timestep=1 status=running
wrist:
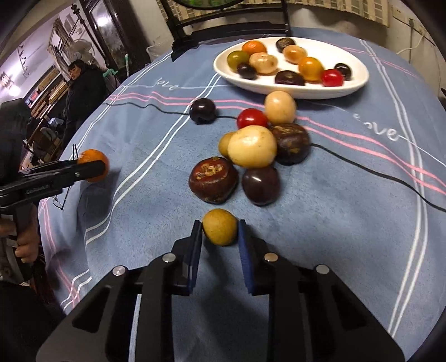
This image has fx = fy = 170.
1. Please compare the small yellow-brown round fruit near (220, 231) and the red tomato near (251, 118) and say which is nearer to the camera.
the small yellow-brown round fruit
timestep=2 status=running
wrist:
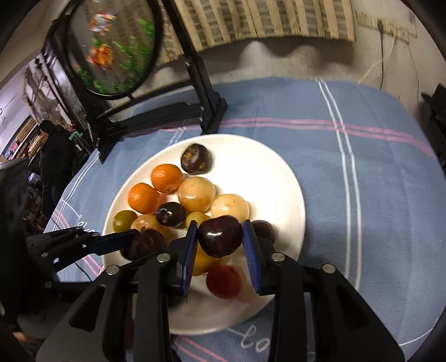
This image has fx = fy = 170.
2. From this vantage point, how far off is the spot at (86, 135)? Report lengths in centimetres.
approx. 130.4 centimeters
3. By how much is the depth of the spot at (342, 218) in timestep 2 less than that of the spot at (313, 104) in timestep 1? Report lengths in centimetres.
3.1 centimeters
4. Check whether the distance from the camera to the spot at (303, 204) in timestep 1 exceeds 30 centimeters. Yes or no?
no
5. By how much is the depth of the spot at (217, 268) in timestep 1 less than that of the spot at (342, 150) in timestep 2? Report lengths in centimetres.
6.6 centimeters
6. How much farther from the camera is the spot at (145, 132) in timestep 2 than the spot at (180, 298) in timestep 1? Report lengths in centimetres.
29.5 centimeters
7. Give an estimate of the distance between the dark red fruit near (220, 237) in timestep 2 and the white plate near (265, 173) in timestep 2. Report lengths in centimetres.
approx. 11.0 centimeters
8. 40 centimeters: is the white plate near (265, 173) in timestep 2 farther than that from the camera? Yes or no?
no
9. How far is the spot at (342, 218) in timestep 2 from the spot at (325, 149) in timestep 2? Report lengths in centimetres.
approx. 9.8 centimeters
